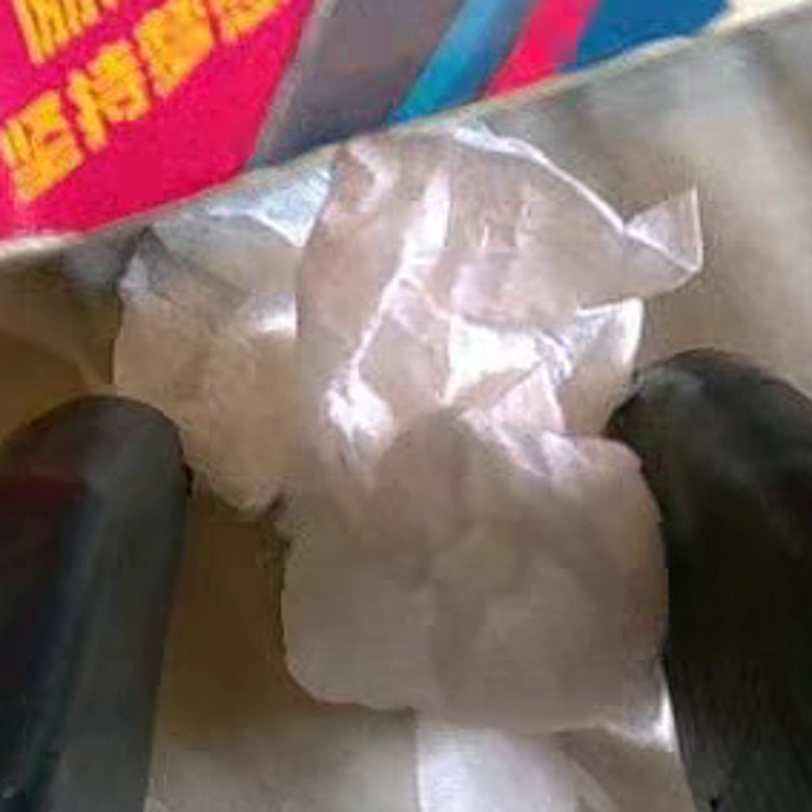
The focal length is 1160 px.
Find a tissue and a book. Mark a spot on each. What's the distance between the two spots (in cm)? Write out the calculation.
Tissue: at (388, 342), depth ≈ 9.7 cm
Book: at (121, 21), depth ≈ 9.2 cm
Difference in the image plane ≈ 3.3 cm
Depth difference = 9.7 - 9.2 = 0.5 cm
Distance = sqrt(difference in the image plane^2 + depth difference^2) = sqrt(3.3^2 + 0.5^2) = 3.3 cm
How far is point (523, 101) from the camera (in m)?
0.10
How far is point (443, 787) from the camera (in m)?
0.11
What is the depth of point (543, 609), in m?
0.09
